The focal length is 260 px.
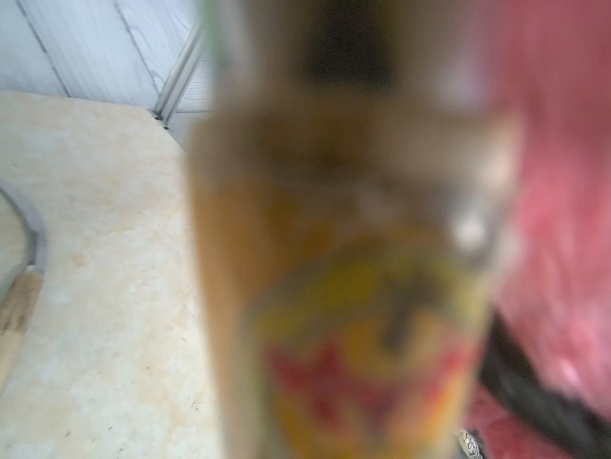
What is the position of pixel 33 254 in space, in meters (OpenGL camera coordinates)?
(-0.303, -0.026, -0.292)

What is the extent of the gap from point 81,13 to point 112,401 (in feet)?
1.768

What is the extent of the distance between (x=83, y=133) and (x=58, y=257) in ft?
0.799

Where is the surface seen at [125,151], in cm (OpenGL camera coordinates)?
(-33.2, 13.3, -49.0)

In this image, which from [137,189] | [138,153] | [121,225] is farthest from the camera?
[138,153]

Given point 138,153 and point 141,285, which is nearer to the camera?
point 141,285

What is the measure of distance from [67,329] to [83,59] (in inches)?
17.44

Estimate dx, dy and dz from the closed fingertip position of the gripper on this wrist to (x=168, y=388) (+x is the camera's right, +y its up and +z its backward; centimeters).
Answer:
(-16.5, -12.2, -20.7)

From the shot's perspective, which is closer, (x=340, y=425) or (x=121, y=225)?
(x=340, y=425)

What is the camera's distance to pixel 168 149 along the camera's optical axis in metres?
0.584

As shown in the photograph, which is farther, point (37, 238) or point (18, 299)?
point (37, 238)

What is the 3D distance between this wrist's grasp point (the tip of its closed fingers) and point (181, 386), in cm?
29.5

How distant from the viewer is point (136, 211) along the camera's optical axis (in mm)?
425

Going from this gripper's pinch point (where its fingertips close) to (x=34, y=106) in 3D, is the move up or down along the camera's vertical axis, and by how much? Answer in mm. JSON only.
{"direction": "up", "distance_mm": 231}

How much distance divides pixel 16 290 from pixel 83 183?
0.187 meters

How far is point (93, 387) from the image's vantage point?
25.5cm

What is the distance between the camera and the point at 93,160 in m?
0.426

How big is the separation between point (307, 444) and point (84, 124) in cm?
59.3

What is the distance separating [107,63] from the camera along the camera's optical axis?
19.83 inches

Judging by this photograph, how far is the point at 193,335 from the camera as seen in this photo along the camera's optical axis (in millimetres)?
362

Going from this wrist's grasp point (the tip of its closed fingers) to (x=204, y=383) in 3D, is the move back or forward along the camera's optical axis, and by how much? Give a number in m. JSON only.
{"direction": "forward", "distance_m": 0.239}

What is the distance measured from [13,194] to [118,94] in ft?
1.076

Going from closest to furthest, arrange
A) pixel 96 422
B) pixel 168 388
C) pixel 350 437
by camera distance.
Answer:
pixel 350 437, pixel 96 422, pixel 168 388

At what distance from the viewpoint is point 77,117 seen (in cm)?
45.9

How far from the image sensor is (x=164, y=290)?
1.227 feet

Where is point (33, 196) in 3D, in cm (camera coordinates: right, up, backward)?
(-33.8, 3.8, -33.0)

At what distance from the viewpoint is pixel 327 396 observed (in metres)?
0.066
